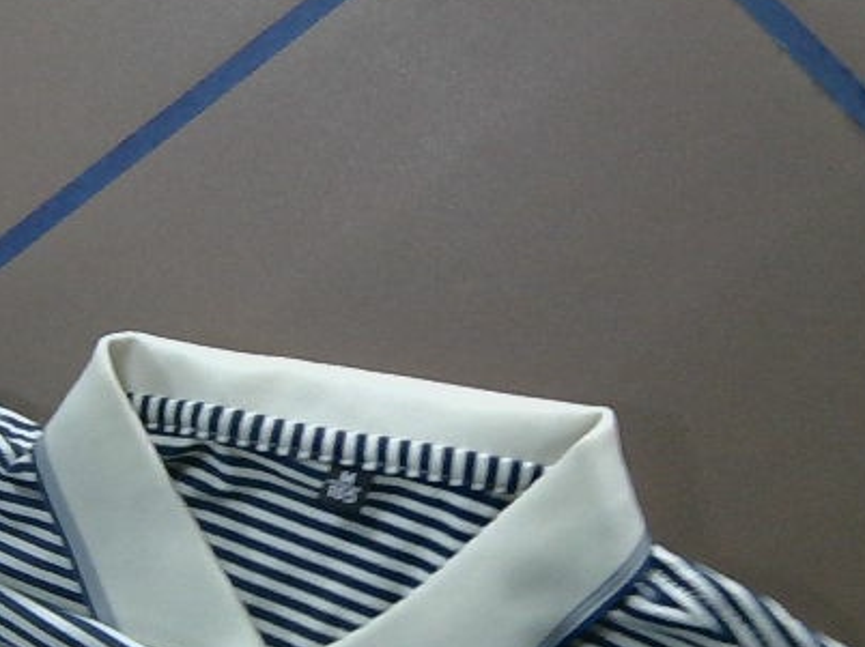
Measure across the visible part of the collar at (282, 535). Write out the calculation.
Real size ≈ 17.6 cm
Opposite edges: (51, 499), (621, 589)
Size in pixels = sqrt((621 - 51)^2 + (589 - 499)^2) = 577 px
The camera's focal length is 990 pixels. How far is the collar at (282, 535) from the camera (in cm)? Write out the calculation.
Depth = focal length * real size / size in pixels = 990 * 17.6 / 577 = 30.2 cm
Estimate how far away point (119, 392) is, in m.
0.31
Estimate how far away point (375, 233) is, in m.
0.33
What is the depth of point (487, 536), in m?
0.28
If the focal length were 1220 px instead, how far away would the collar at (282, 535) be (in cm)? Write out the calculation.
Depth = focal length * real size / size in pixels = 1220 * 17.6 / 577 = 37.2 cm
